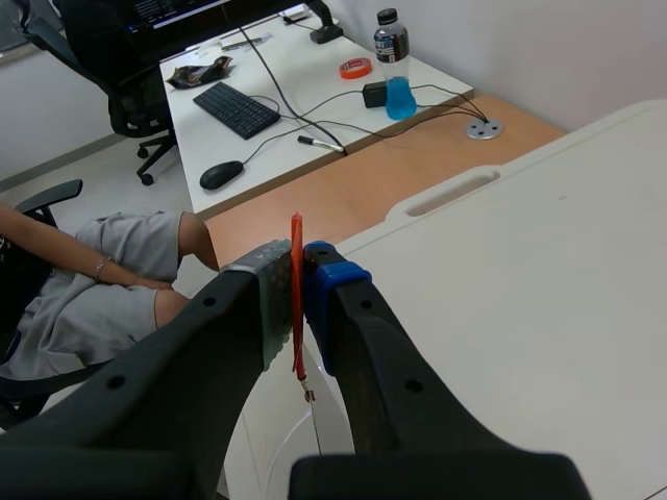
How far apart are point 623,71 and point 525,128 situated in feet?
0.694

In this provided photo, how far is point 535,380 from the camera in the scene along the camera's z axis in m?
0.266

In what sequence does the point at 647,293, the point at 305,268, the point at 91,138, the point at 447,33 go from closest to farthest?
the point at 305,268
the point at 647,293
the point at 447,33
the point at 91,138

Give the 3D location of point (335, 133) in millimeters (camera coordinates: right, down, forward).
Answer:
(-10, -263, 945)

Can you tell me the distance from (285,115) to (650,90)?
77.5cm

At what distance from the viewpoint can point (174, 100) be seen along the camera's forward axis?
133.6cm

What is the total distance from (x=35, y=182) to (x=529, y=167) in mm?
3400

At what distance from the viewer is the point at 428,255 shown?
35.9cm

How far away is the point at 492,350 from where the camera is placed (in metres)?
0.287

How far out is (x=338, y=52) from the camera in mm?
1283

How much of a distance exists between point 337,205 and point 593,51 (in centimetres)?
49.1

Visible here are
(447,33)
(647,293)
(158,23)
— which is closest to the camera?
(647,293)

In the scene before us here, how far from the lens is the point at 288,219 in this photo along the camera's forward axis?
2.582 ft

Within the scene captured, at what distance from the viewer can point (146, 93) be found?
2086 millimetres

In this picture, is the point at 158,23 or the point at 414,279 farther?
the point at 158,23

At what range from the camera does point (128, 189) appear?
2447mm

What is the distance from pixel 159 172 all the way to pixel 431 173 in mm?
2158

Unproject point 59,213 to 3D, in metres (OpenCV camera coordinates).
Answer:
(-1.711, -0.211, 2.466)

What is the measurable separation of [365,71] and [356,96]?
123mm

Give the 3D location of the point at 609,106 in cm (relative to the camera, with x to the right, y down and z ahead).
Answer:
(44.1, -23.0, 65.8)

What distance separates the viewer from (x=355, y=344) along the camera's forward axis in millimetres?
82

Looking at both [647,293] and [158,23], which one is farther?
[158,23]

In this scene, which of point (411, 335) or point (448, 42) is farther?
point (448, 42)
